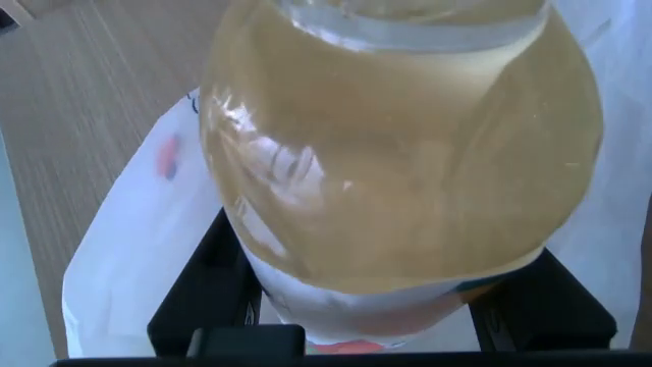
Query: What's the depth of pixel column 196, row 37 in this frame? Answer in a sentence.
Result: From where the picture was taken, pixel column 196, row 37 is about 33.5 cm away.
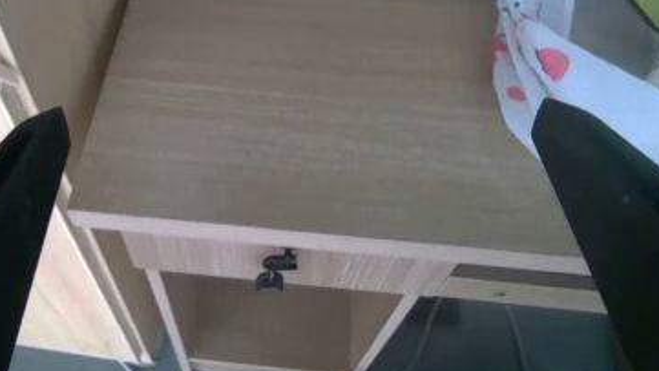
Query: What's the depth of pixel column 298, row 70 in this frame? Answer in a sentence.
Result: From where the picture was taken, pixel column 298, row 70 is about 53.0 cm away.
